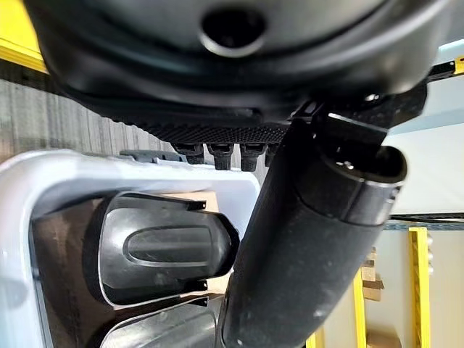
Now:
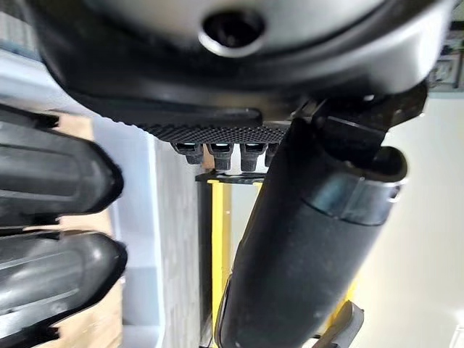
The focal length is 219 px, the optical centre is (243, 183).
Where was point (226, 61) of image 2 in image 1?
on the gripper
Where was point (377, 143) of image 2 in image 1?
on the gripper
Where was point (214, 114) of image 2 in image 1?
on the gripper
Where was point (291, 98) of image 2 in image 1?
on the gripper
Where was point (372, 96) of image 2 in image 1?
on the gripper
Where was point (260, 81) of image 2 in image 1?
on the gripper
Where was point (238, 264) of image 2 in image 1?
on the gripper
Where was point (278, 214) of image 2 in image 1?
on the gripper
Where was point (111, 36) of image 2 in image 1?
on the gripper
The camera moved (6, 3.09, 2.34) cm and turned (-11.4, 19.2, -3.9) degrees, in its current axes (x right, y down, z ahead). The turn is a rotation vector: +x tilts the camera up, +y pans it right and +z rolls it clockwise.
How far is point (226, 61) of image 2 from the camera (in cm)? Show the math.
In image 1: it moves with the camera, so can't triangulate
Depth ≈ 4.6 cm
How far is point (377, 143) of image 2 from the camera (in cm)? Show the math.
In image 1: it moves with the camera, so can't triangulate
Depth ≈ 5.2 cm
